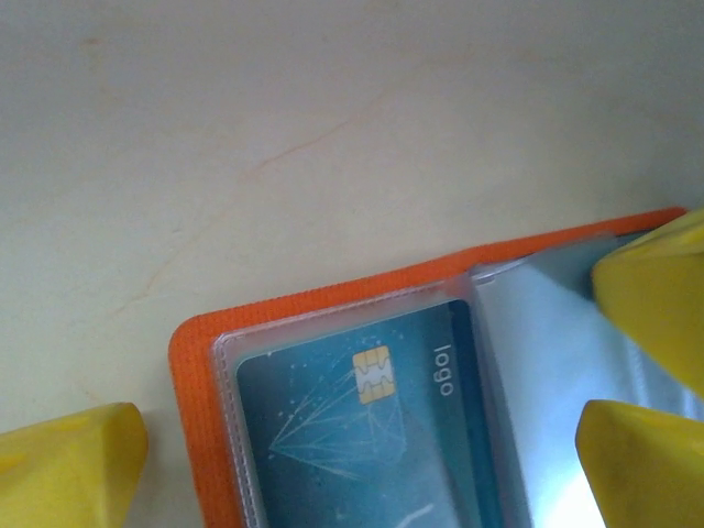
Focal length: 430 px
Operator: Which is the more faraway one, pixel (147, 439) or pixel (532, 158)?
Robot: pixel (532, 158)
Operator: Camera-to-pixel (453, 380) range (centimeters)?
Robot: 10.6 centimetres
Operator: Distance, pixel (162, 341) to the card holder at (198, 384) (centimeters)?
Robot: 1.5 centimetres
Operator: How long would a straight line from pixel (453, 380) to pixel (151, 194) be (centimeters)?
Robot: 8.4 centimetres
